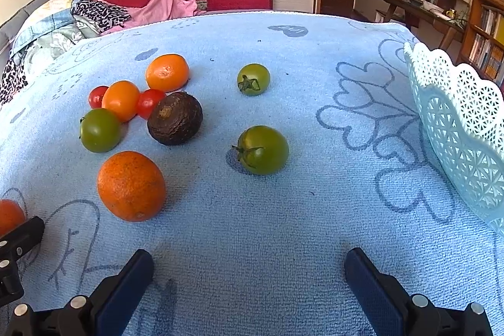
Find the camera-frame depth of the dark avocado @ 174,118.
Close to 0.147 m.

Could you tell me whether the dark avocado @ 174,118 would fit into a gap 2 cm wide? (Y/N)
N

